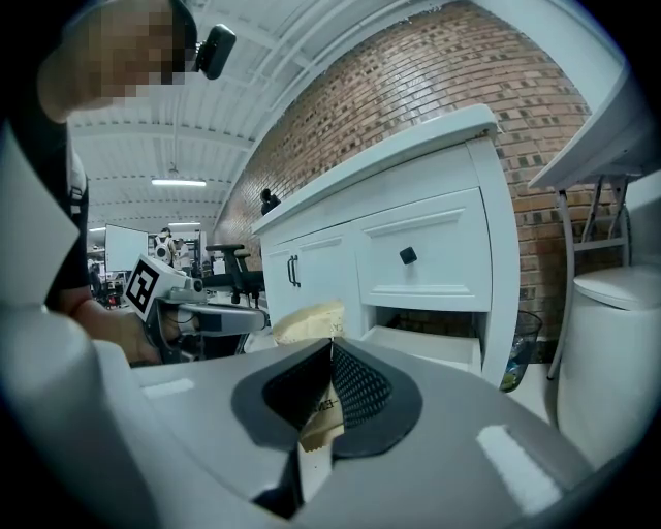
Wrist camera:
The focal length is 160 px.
Determine the distance from the tan paper packet near (307, 323) to the surface at (325, 334). About 1.7 centimeters.
Determine the distance from the surface at (240, 281) to the surface at (288, 222). About 60.0 centimeters.
Determine the distance from the surface at (297, 200) to the surface at (246, 212). About 237.7 centimeters.
